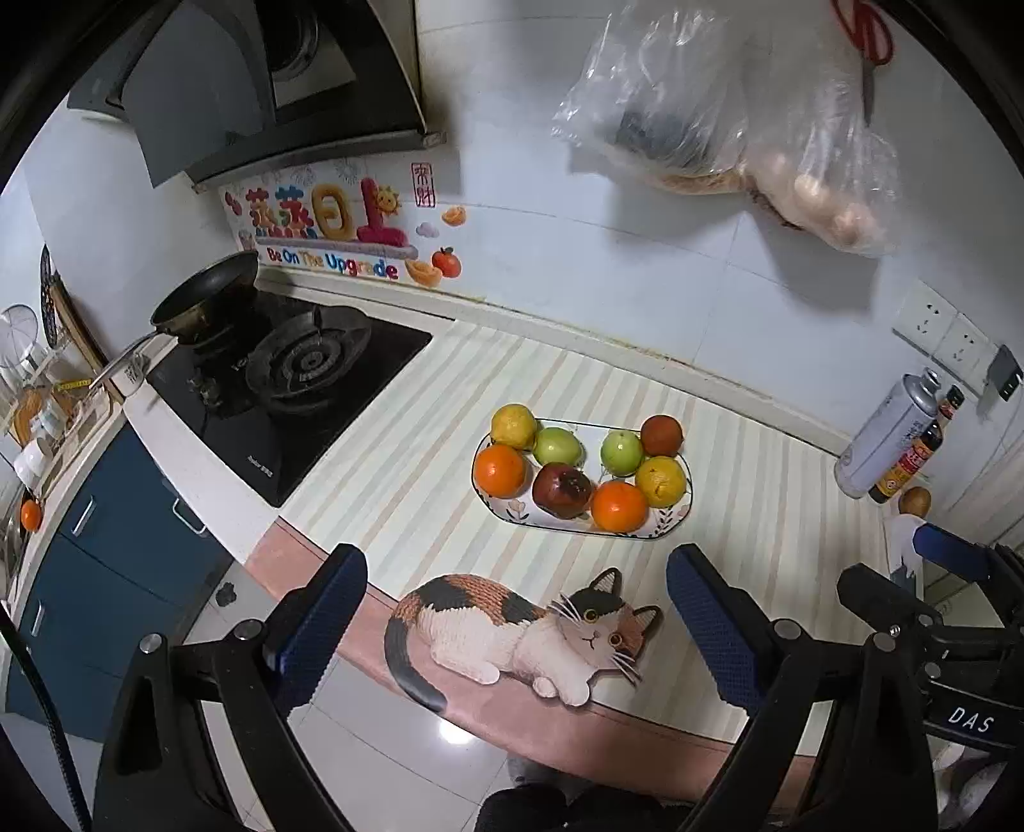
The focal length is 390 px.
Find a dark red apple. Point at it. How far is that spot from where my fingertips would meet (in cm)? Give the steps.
Where the fingertips would meet: pixel (513, 537), depth: about 13.1 cm
Dark red apple: pixel (564, 489), depth: about 41.6 cm
Forward = object depth - fingertip depth = 41.6 - 13.1 = 28.5 cm
Right of the fingertips: about 5.3 cm
Down from the fingertips: about 2.4 cm
Straight-line distance = sqrt(forward^2 + right^2 + down^2) = sqrt(28.5^2 + 5.3^2 + 2.4^2) = 29.1 cm
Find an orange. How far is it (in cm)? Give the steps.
Position in the image: (501, 470)
Edges: (496, 497), (503, 444)
Span in pixels = sqrt((503 - 496)^2 + (497 - 444)^2) = 53 px
True span: about 6.1 cm
Depth = focal length * true span / span in pixels = 390 * 6.1 / 53 = 44.9 cm
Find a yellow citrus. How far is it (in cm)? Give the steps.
Position in the image: (513, 425)
Edges: (492, 418), (536, 432)
Span in pixels = sqrt((536 - 492)^2 + (432 - 418)^2) = 46 px
True span: about 5.5 cm
Depth = focal length * true span / span in pixels = 390 * 5.5 / 46 = 46.6 cm
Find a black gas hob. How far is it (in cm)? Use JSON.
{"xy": [288, 390], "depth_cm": 56.6}
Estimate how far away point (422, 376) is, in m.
0.62
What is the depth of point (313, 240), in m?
0.73
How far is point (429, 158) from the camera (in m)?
0.49
